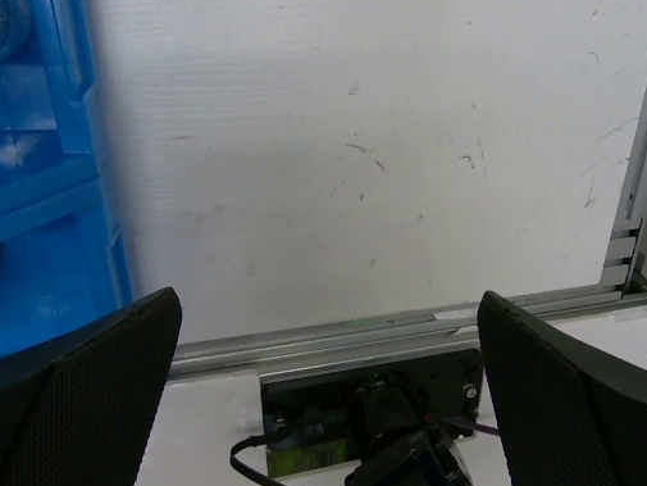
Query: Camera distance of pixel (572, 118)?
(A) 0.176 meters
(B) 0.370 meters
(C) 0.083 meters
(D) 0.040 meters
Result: B
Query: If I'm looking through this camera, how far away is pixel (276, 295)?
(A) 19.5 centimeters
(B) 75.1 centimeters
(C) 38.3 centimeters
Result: C
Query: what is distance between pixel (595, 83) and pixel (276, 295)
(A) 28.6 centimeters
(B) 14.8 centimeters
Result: A
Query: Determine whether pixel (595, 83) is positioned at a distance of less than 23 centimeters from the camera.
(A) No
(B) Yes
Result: A
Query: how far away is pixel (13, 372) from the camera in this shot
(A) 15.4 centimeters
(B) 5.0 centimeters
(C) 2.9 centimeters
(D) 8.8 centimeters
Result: D
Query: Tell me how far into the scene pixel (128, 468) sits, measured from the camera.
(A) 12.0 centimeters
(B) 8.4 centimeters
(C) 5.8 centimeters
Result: A
